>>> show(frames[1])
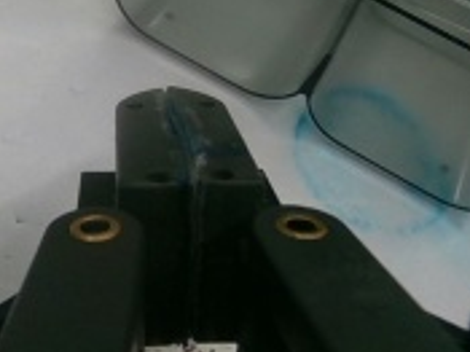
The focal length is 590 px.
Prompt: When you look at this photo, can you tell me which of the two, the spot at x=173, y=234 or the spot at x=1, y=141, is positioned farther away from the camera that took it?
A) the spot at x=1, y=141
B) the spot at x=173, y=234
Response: A

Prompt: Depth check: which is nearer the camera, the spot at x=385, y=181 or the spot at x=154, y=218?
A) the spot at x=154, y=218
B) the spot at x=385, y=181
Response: A

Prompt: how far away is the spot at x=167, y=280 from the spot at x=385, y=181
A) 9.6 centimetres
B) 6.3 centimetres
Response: A

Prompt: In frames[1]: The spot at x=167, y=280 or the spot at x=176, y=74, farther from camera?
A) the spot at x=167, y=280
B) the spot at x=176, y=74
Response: B

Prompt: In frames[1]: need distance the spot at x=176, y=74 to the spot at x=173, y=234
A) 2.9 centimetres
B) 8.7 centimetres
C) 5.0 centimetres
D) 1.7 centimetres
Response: B

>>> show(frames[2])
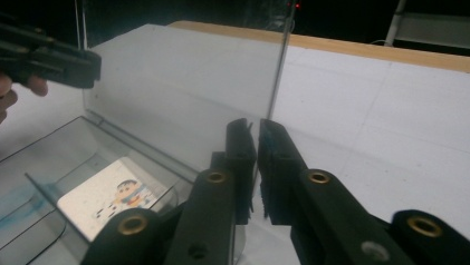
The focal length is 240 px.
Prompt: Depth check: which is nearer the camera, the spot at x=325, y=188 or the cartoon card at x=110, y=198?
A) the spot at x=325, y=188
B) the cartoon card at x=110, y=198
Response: A

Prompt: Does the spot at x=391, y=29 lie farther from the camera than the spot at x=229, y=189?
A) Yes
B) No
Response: A

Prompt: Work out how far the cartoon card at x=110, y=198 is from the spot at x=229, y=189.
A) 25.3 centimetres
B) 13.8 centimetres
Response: B

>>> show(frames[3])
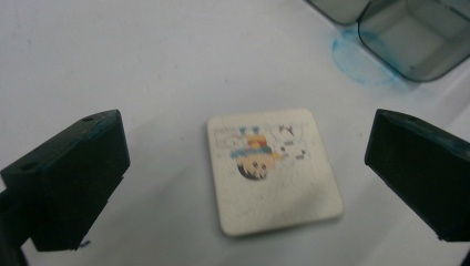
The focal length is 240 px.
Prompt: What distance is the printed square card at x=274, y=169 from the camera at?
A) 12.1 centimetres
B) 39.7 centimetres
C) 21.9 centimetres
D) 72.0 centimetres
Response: A

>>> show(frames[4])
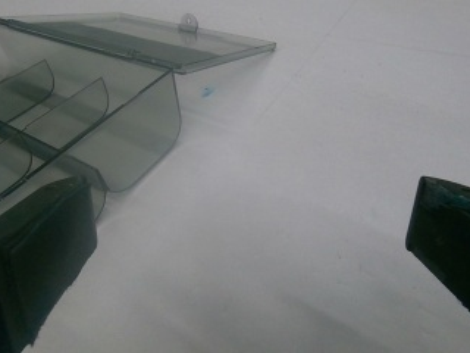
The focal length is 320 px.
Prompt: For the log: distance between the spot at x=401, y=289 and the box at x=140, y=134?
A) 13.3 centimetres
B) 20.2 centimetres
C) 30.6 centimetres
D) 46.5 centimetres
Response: A

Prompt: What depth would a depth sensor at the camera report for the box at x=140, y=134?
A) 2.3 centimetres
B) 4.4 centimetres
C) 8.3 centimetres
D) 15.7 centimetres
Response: D

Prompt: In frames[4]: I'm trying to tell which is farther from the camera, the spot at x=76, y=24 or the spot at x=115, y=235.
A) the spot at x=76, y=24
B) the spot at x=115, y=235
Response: A

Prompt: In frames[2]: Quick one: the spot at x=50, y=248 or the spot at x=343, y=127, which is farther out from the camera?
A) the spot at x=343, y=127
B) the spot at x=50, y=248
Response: A

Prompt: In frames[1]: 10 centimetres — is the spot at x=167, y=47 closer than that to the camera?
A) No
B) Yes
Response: A

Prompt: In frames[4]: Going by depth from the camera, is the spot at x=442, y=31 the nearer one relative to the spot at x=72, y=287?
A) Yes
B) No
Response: B

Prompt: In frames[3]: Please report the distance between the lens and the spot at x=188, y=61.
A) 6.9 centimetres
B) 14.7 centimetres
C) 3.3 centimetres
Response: B

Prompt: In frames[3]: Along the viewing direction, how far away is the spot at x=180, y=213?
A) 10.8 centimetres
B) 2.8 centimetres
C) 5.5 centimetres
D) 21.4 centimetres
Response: A

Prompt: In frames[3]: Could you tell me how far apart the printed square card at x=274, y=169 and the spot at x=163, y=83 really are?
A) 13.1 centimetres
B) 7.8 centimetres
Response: B

